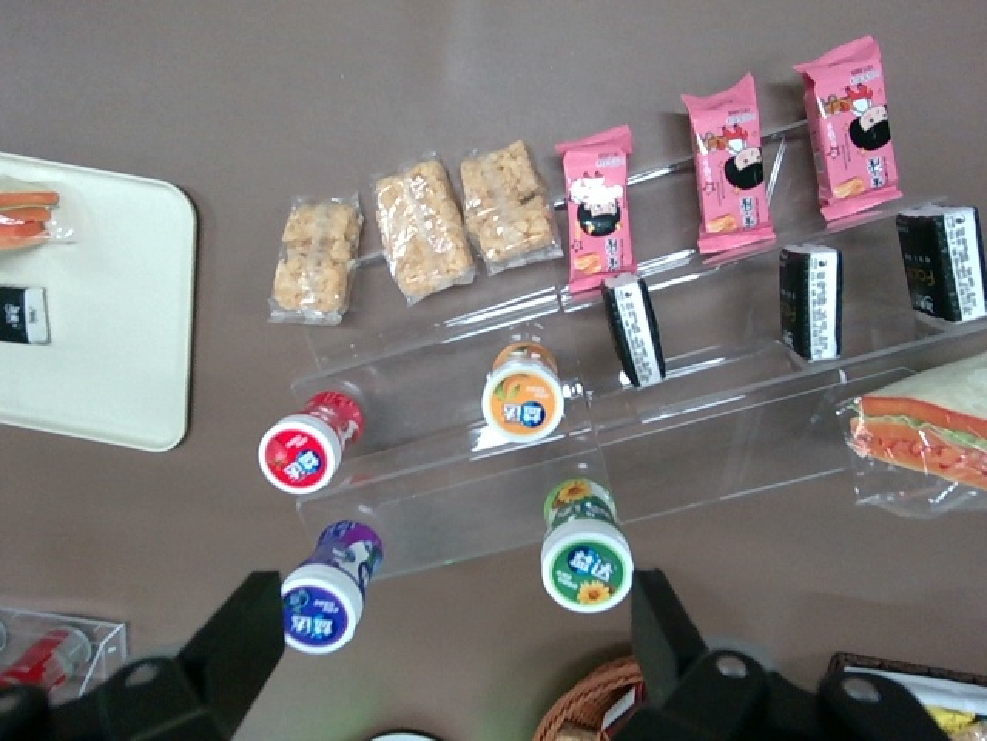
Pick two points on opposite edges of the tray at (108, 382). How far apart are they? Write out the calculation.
Real size ≈ 26.6 cm
Opposite edges: (87, 437), (99, 172)
Apparent size = √((99 - 87)² + (437 - 172)²) = 265 px
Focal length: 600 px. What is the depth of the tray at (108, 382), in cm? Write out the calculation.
Distance from the camera = focal length · real size / apparent size = 600 · 26.6 / 265 = 60.2 cm
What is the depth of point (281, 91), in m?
0.523
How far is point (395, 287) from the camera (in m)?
0.557
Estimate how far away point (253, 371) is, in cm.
58.5
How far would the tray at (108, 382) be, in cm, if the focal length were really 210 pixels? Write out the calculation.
Distance from the camera = focal length · real size / apparent size = 210 · 26.6 / 265 = 21.1 cm
